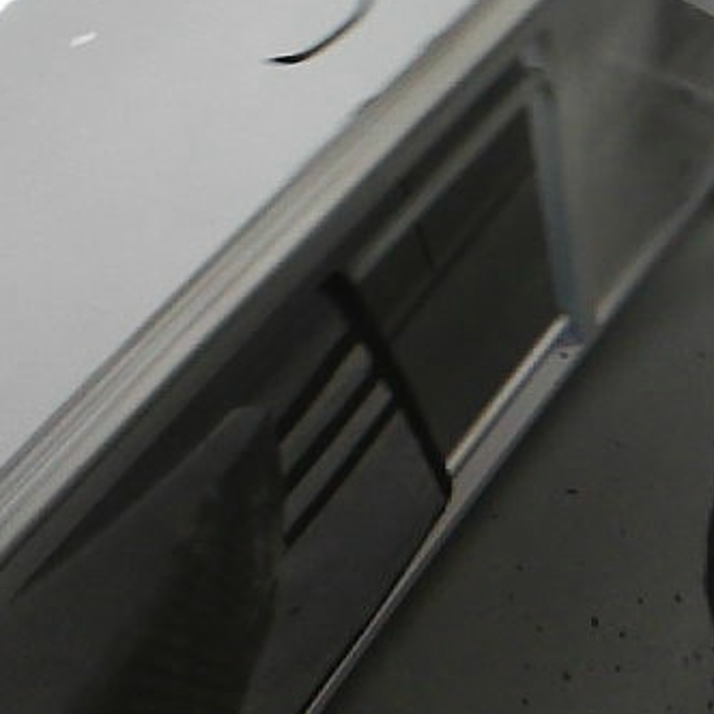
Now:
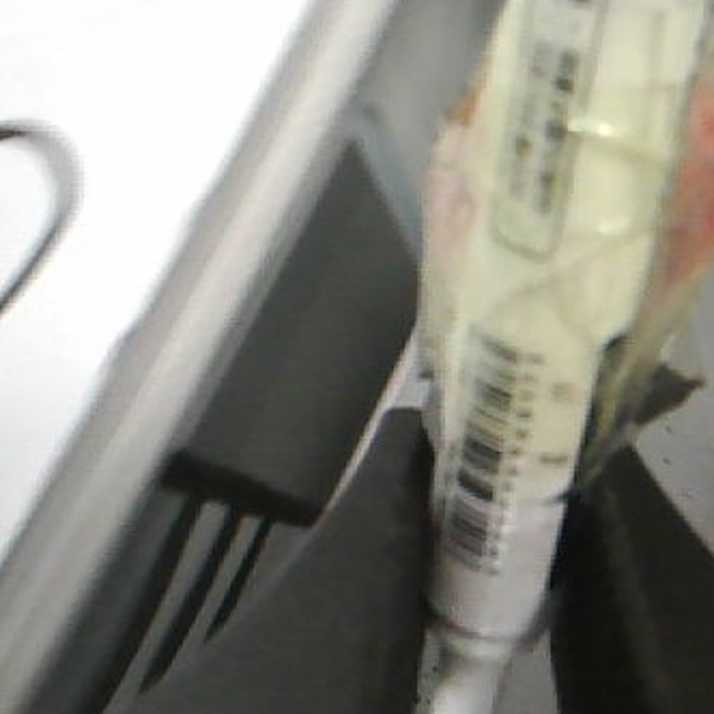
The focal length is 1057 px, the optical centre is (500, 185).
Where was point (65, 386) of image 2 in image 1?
[337, 114]
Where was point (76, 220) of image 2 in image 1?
[364, 19]
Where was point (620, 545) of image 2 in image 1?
on the gripper
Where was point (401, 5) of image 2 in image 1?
out of view
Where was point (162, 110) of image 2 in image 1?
out of view
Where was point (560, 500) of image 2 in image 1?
moved
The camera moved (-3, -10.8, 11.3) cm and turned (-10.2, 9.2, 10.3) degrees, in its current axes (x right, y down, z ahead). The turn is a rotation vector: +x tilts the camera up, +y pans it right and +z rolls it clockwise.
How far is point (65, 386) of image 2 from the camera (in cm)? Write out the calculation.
Match in image 1: (337, 114)
Lens distortion: small
Corrected for the turn = (337, 114) rotated by (10.2, -9.2, -10.3) degrees = (122, -37)
Disparity in y = -37 − 386 = -423 px
Pixels from centre = -37 − 185 = -222 px
Depth = (focal length × move down − pixels from centre × move ahead) ÷ disparity = (1057 × (-10.8) − (-222) × 11.3) ÷ (-423) = (-11415.6 − (-2508.6)) ÷ (-423) = -8907 ÷ (-423) = 21.1 cm
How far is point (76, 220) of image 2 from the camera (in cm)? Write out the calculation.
Match in image 1: (364, 19)
Lens distortion: small
Corrected for the turn = (364, 19) rotated by (10.2, -9.2, -10.3) degrees = (128, -145)
Disparity in y = -145 − 220 = -365 px
Pixels from centre = -145 − 185 = -330 px
Depth = (focal length × move down − pixels from centre × move ahead) ÷ disparity = (1057 × (-10.8) − (-330) × 11.3) ÷ (-365) = (-11415.6 − (-3729)) ÷ (-365) = -7686.6 ÷ (-365) = 21.1 cm
